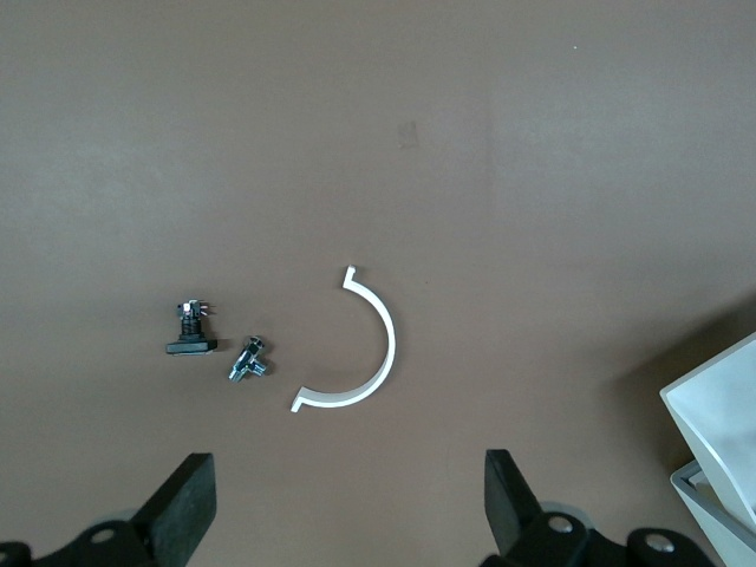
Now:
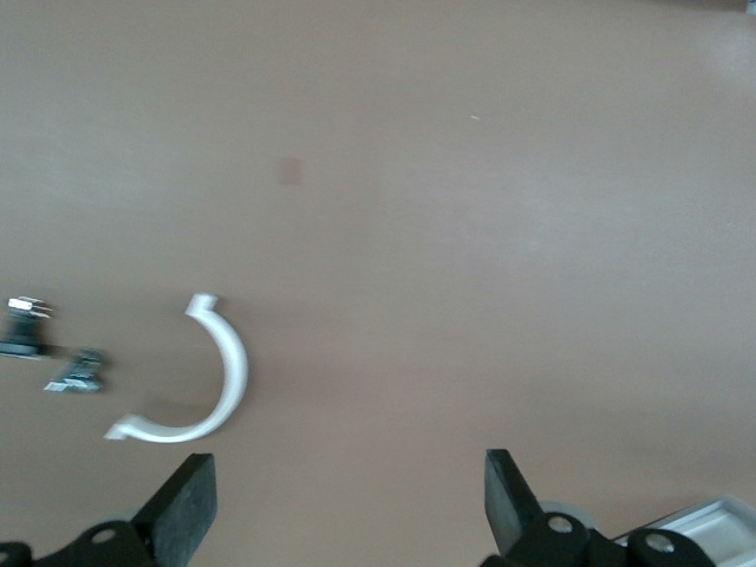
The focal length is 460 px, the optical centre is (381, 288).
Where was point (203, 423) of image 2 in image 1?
[369, 383]
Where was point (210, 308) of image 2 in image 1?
[353, 279]
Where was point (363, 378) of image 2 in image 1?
[505, 317]
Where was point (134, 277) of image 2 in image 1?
[280, 263]
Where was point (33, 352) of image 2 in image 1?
[206, 348]
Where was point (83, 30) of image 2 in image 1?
[191, 40]
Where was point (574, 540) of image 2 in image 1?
on the gripper
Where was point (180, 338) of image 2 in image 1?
[332, 311]
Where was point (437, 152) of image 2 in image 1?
[544, 90]
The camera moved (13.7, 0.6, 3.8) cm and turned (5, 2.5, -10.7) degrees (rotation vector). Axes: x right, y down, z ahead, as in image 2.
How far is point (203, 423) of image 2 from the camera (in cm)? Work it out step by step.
Match in image 1: (369, 383)
Lens distortion: small
With the camera's turn undone = (369, 383) rotated by (-5, -2.5, 10.7) degrees = (327, 420)
Shift in x = 327 - 203 = 124 px
Pixels from centre = 327 - 381 = -54 px
Depth = (focal length · move right - pixels from centre · move ahead) / shift = (460 · 13.7 - (-54) · 3.8) / 124 = (6302 - (-205.2)) / 124 = 6507.2 / 124 = 52.5 cm
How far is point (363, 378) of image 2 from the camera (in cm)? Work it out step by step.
Match in image 1: (505, 317)
Lens distortion: small
With the camera's turn undone = (505, 317) rotated by (-5, -2.5, 10.7) degrees = (474, 378)
Shift in x = 474 - 363 = 111 px
Pixels from centre = 474 - 381 = 93 px
Depth = (focal length · move right - pixels from centre · move ahead) / shift = (460 · 13.7 - 93 · 3.8) / 111 = (6302 - 353.4) / 111 = 5948.6 / 111 = 53.6 cm
